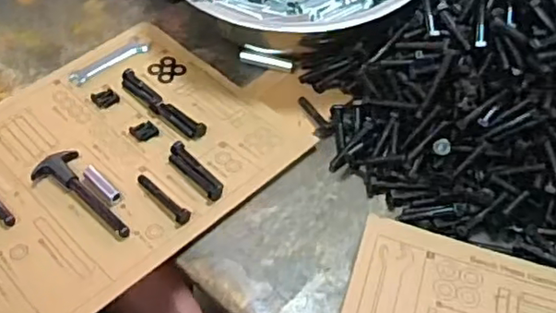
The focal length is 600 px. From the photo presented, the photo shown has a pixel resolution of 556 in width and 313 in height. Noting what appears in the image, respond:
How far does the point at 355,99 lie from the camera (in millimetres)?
710

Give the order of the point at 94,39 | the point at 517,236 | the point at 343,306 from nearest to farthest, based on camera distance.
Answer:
the point at 343,306, the point at 517,236, the point at 94,39

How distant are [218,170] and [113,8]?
0.33 m

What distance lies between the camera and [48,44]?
2.511 ft

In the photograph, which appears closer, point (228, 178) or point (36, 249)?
point (36, 249)

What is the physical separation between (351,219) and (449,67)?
0.576 feet

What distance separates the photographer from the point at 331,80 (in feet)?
2.39

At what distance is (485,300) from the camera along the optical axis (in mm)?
552

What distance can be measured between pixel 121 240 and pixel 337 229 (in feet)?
0.70

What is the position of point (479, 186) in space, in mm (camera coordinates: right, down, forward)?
(197, 30, 624)

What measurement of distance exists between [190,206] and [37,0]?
447 millimetres

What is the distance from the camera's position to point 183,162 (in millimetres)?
631

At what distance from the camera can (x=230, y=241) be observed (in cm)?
58.2

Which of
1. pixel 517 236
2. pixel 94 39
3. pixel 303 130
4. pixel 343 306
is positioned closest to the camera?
pixel 343 306

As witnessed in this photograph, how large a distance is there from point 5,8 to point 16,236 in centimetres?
41.2

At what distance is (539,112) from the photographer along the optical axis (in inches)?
24.48

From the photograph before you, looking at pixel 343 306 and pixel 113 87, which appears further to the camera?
pixel 113 87

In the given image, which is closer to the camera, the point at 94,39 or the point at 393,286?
the point at 393,286

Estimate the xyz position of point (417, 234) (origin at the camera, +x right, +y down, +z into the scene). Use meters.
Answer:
(0.130, 0.076, 0.589)

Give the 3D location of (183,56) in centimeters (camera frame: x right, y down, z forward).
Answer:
(-12.3, -12.6, 76.0)

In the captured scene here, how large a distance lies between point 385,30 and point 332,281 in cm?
30.0

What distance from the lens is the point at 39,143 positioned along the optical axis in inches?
25.54

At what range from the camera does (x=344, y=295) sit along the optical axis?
1.812 feet
